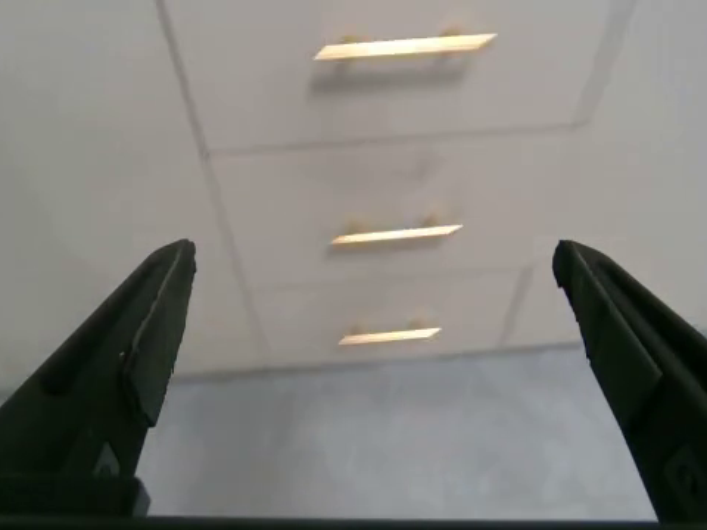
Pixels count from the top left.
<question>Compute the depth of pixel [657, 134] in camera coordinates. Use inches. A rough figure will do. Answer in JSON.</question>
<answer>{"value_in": 23}</answer>
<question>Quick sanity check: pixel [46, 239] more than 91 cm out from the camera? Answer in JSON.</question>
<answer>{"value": false}</answer>
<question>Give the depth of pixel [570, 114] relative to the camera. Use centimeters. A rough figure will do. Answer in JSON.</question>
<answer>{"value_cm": 54}</answer>
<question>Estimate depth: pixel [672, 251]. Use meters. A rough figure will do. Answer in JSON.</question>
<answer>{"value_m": 0.75}</answer>
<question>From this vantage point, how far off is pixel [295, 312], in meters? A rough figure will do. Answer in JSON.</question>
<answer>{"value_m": 0.76}</answer>
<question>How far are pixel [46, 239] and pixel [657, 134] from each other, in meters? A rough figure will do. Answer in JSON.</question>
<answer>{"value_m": 0.75}</answer>
